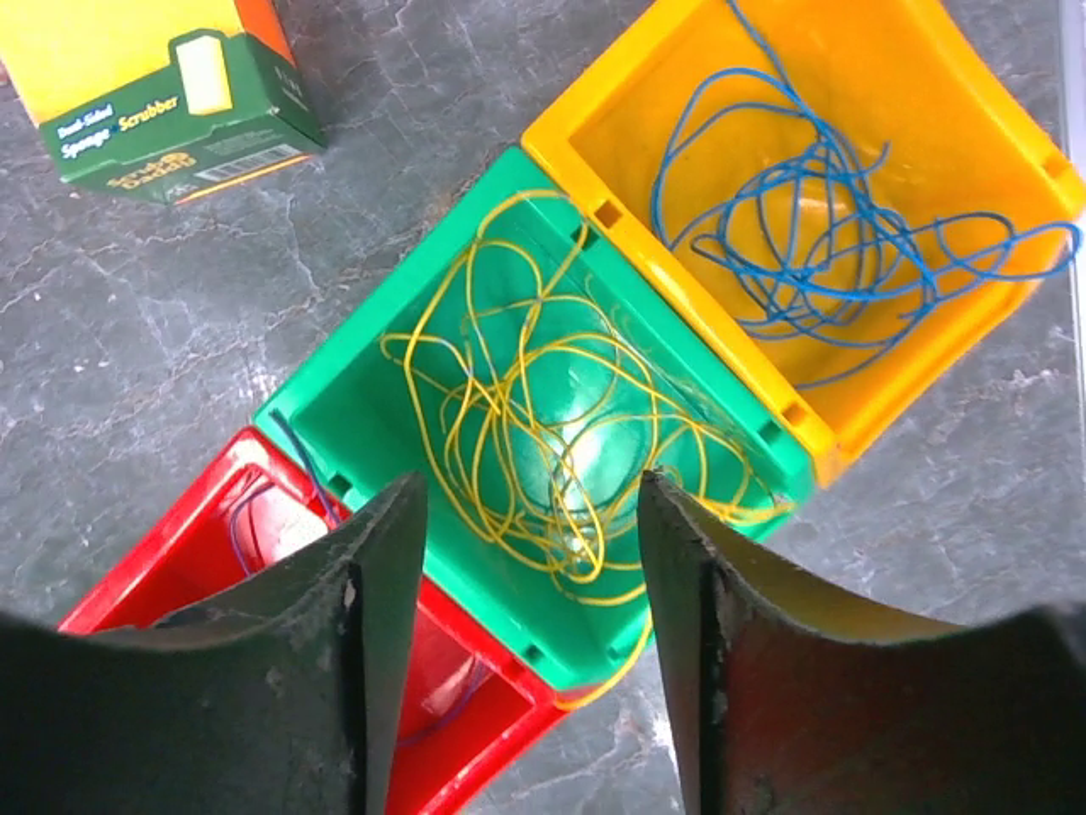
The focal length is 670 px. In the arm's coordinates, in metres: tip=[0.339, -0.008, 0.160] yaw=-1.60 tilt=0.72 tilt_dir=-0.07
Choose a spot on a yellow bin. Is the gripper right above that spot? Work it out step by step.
Yellow bin: pixel (888, 68)
Where the gripper would land: (519, 397)
Gap right in the image ≈ 0.125 m
Gap up in the image ≈ 0.119 m
Image right, in the arm's axes = (cos(yaw), sin(yaw)) = (cos(-1.60), sin(-1.60)) = (-0.029, -1.000)
Image up, in the arm's axes = (-sin(yaw), cos(yaw)) = (1.000, -0.029)
Move = gap right × image right + gap up × image up = 0.125 × (-0.029, -1.000) + 0.119 × (1.000, -0.029) = (0.115, -0.128) m
New position = tip + move = (0.339, -0.008) + (0.115, -0.128) = (0.454, -0.136) m
Length of the move = √(0.115² + (-0.128)²) = 0.172 m
Lined up (within 0.02 m)? 0.172 ≥ 0.02, so no
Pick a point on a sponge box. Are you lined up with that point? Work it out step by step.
Sponge box: pixel (182, 102)
Where the gripper would land: (519, 397)
Gap right in the image ≈ -0.103 m
Gap up in the image ≈ 0.102 m
Image right, in the arm's axes = (cos(yaw), sin(yaw)) = (cos(-1.60), sin(-1.60)) = (-0.029, -1.000)
Image up, in the arm's axes = (-sin(yaw), cos(yaw)) = (1.000, -0.029)
Move = gap right × image right + gap up × image up = -0.103 × (-0.029, -1.000) + 0.102 × (1.000, -0.029) = (0.105, 0.100) m
New position = tip + move = (0.339, -0.008) + (0.105, 0.100) = (0.444, 0.092) m
Length of the move = √(0.105² + 0.100²) = 0.145 m
Lined up (within 0.02 m)? 0.145 ≥ 0.02, so no
